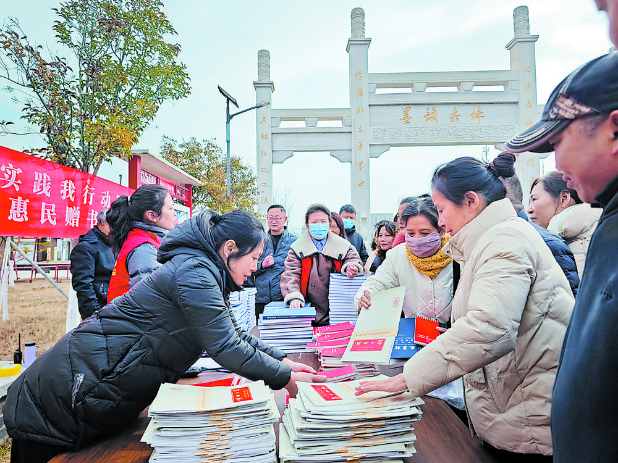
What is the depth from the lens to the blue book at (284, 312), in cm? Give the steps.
Edges: (259, 315), (315, 315)
Actual size across the view ≈ 25.1 cm
Size in the image = 315 - 259 = 56 px
Focal length ≈ 400 px
Depth = focal length * actual size / size in the image = 400 * 25.1 / 56 = 179.3 cm
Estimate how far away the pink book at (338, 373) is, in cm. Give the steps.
Edges: (319, 374), (355, 366)
Actual size across the view ≈ 11.9 cm
Size in the image = sqrt((355 - 319)^2 + (374 - 366)^2) = 37 px
Depth = focal length * actual size / size in the image = 400 * 11.9 / 37 = 128.6 cm
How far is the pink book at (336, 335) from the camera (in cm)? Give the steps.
Edges: (315, 339), (352, 332)
Actual size across the view ≈ 16.1 cm
Size in the image = sqrt((352 - 315)^2 + (339 - 332)^2) = 38 px
Depth = focal length * actual size / size in the image = 400 * 16.1 / 38 = 169.5 cm
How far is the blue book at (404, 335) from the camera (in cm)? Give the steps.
Edges: (406, 318), (406, 358)
Actual size across the view ≈ 15.7 cm
Size in the image = 358 - 318 = 40 px
Depth = focal length * actual size / size in the image = 400 * 15.7 / 40 = 157.0 cm
